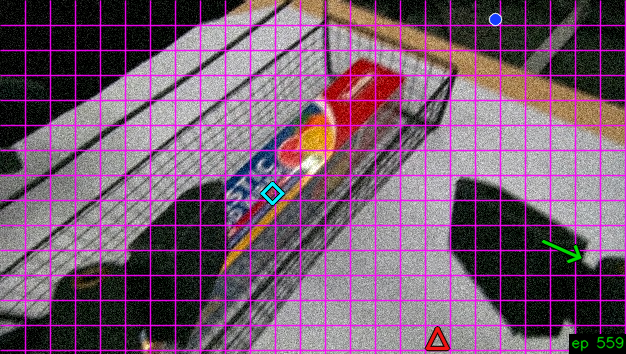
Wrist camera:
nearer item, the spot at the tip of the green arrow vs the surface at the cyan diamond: spot at the tip of the green arrow
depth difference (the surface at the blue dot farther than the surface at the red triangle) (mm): 1263
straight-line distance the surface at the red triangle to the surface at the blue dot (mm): 1711
